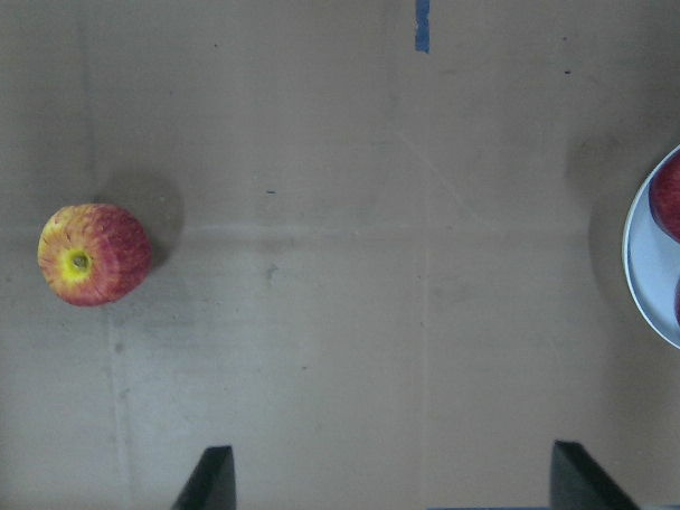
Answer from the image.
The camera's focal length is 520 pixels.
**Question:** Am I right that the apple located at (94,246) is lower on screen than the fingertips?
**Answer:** No

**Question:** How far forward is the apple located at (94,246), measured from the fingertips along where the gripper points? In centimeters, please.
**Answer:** Roughly 18.3cm

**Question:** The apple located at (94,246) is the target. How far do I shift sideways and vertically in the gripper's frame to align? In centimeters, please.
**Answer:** Left: 18.1cm; up: 5.4cm

